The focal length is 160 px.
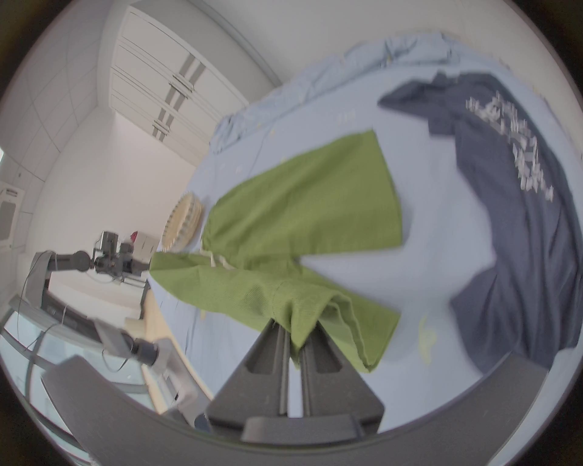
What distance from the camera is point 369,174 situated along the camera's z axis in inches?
9.00

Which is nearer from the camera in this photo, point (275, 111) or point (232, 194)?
point (232, 194)

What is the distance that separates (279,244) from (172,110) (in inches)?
78.34

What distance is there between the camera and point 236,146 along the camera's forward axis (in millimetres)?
723

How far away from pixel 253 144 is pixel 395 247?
632 millimetres

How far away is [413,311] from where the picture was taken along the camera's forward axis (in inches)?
5.33

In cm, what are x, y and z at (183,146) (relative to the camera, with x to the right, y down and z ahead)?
(-145.7, -117.3, 169.1)

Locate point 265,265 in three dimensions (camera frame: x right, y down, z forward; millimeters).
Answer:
(-45, 57, 272)

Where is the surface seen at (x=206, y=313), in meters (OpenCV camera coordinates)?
(-0.208, 0.197, 0.328)

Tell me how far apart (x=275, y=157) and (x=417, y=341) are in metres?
0.496

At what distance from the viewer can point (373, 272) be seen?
180mm

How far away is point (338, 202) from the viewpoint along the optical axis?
0.762 feet

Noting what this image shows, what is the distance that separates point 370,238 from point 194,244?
55.6 centimetres

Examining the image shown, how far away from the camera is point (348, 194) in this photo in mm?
230

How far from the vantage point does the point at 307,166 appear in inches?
11.99

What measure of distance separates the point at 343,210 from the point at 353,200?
0.024m

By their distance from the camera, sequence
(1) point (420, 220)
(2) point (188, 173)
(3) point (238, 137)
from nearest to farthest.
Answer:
(1) point (420, 220) < (3) point (238, 137) < (2) point (188, 173)

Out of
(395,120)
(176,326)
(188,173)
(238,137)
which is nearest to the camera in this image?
(395,120)

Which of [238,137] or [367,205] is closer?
[367,205]

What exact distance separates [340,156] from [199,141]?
2027 millimetres

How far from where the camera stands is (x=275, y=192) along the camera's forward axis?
0.323m

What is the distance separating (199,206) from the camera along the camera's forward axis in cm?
55.9

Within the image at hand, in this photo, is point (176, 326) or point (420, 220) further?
point (176, 326)
